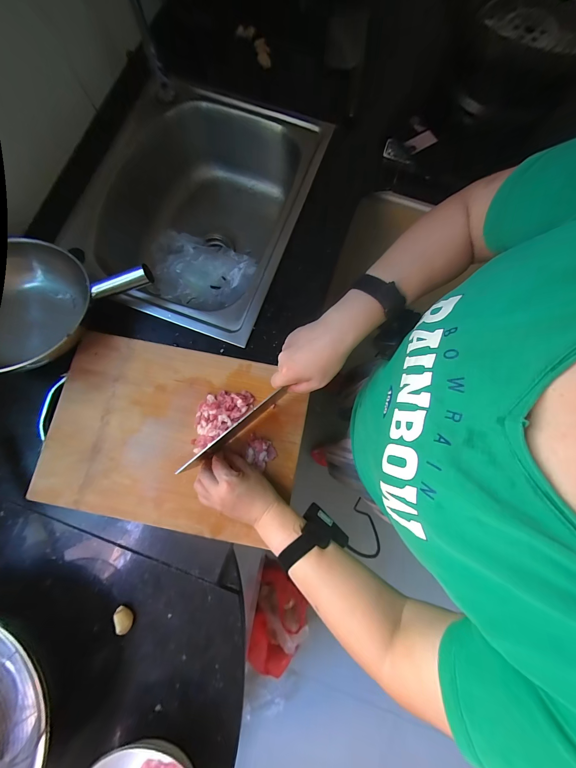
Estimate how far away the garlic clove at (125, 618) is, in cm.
42.0
